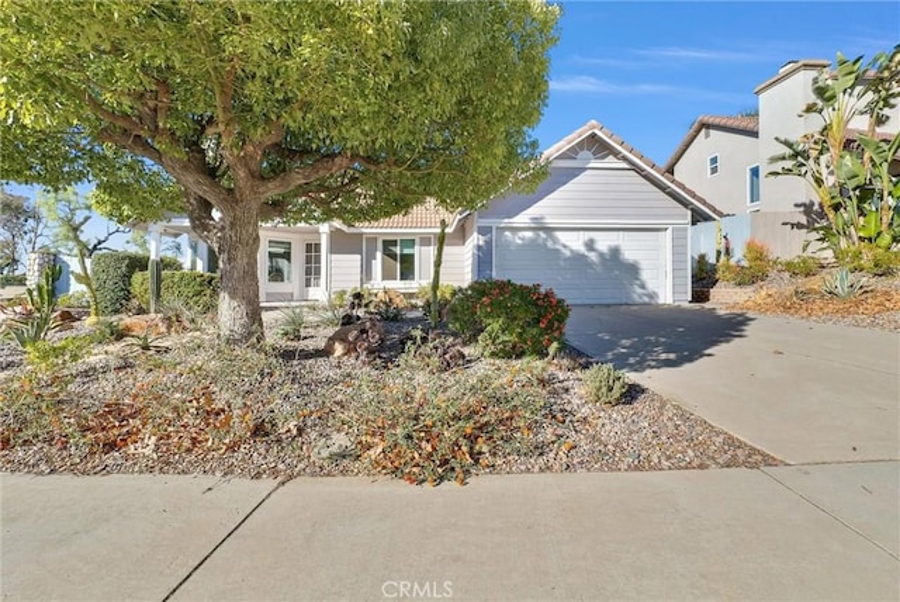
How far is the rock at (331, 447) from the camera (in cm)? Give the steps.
Edges: (312, 449), (353, 442)
True size: about 33.8 cm
Apparent size = sqrt((353 - 312)^2 + (449 - 442)^2) = 42 px
Focal length: about 460 px
Depth = focal length * true size / apparent size = 460 * 33.8 / 42 = 370.2 cm
